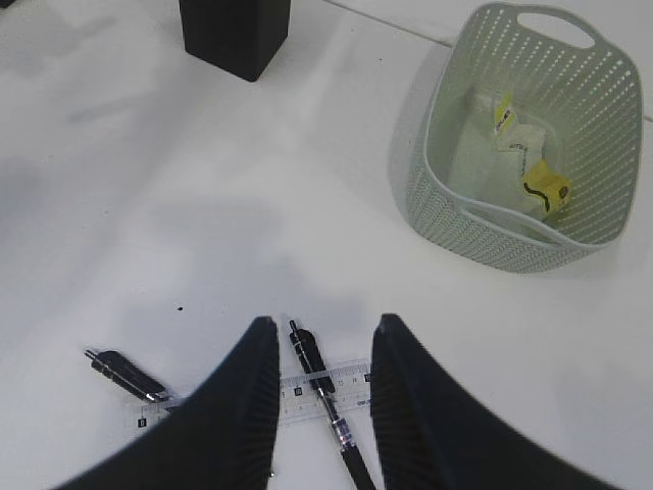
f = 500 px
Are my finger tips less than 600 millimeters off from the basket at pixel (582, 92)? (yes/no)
Yes.
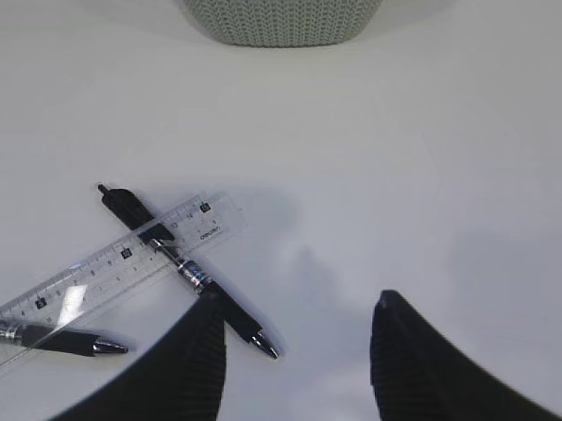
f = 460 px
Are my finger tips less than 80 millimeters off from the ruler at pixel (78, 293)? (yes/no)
No.
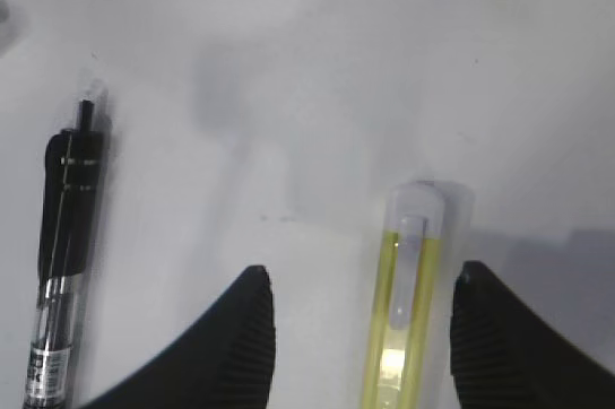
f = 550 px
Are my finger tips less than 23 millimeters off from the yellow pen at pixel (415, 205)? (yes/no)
No.
